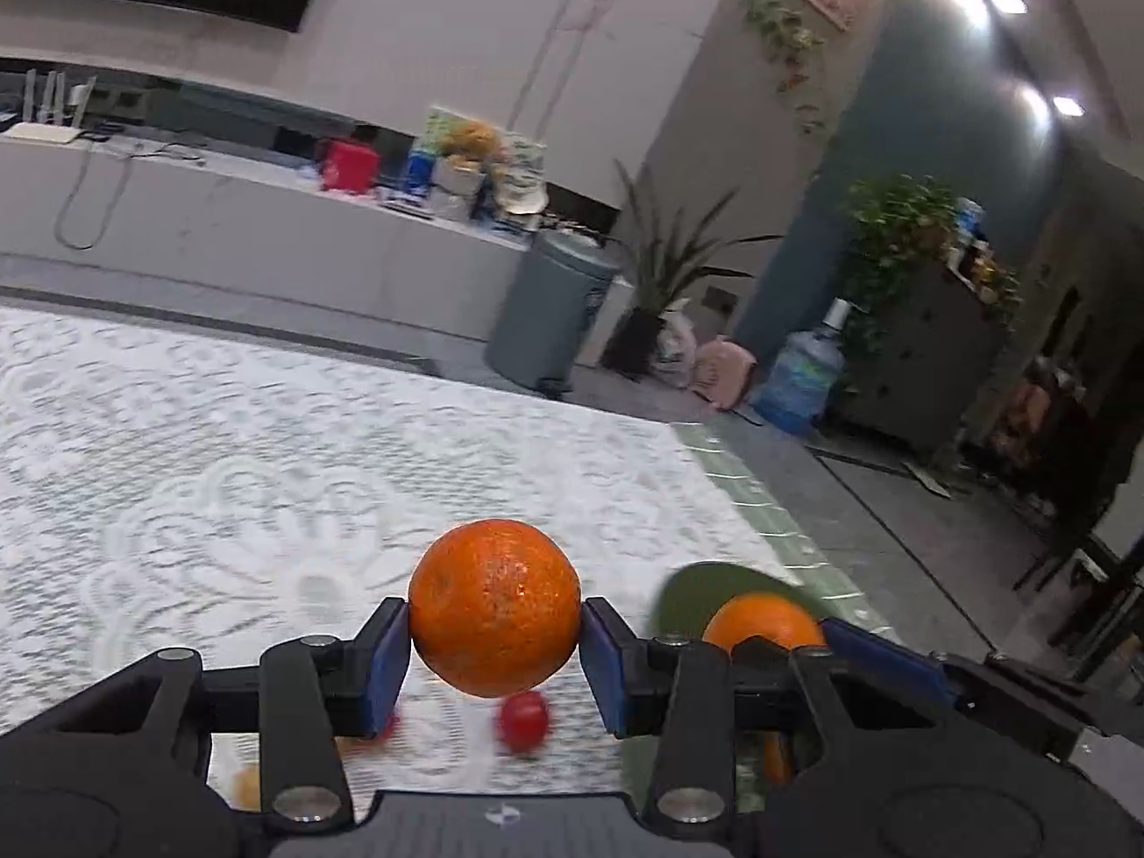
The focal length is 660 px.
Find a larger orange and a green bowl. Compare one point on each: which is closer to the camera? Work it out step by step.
Larger orange: pixel (495, 594), depth: about 13.7 cm
Green bowl: pixel (690, 599), depth: about 36.5 cm
Depths: 13.7 < 36.5
Answer: larger orange
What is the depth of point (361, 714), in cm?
9.9
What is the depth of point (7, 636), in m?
0.233
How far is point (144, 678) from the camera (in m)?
0.084
